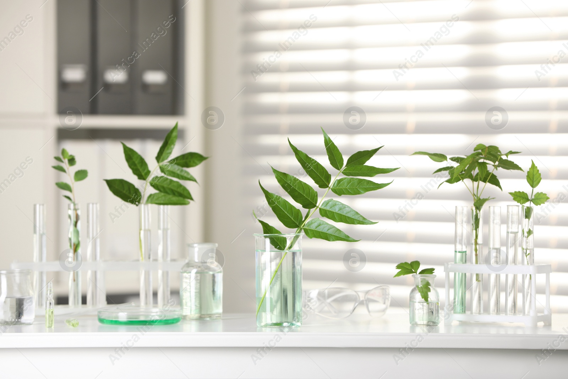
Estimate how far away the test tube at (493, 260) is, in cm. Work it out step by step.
Opposite edges: (494, 205), (493, 314)
Real size: about 13.8 cm
Size in the image = sqrt((494 - 493)^2 + (314 - 205)^2) = 109 px
Focal length: about 1530 px
Distance from the camera = focal length * real size / size in the image = 1530 * 13.8 / 109 = 193.7 cm
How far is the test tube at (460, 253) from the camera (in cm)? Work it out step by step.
Opposite edges: (461, 205), (459, 313)
Real size: about 13.8 cm
Size in the image = sqrt((461 - 459)^2 + (313 - 205)^2) = 108 px
Distance from the camera = focal length * real size / size in the image = 1530 * 13.8 / 108 = 195.5 cm
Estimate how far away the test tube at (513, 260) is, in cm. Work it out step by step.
Opposite edges: (513, 205), (511, 314)
Real size: about 13.8 cm
Size in the image = sqrt((513 - 511)^2 + (314 - 205)^2) = 109 px
Distance from the camera = focal length * real size / size in the image = 1530 * 13.8 / 109 = 193.7 cm
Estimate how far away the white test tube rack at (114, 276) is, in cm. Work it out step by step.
Opposite edges: (11, 266), (185, 263)
Real size: about 22.9 cm
Size in the image = sqrt((185 - 11)^2 + (266 - 263)^2) = 174 px
Distance from the camera = focal length * real size / size in the image = 1530 * 22.9 / 174 = 201.4 cm
